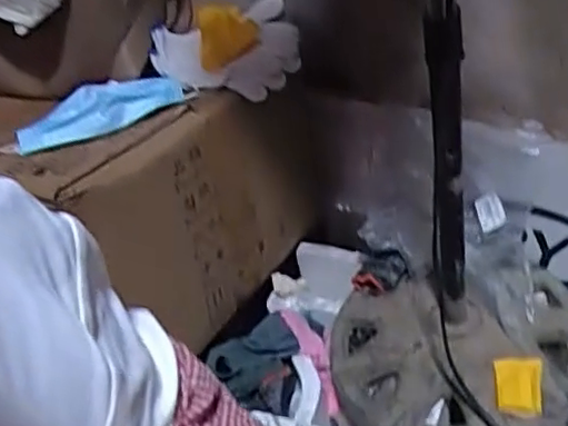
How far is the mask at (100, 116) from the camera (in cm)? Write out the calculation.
Edges: (16, 133), (185, 90)
Real span: about 17.2 cm
Span in pixels = sqrt((185 - 16)^2 + (133 - 90)^2) = 174 px
Focal length: about 710 px
Depth = focal length * real span / span in pixels = 710 * 17.2 / 174 = 70.2 cm
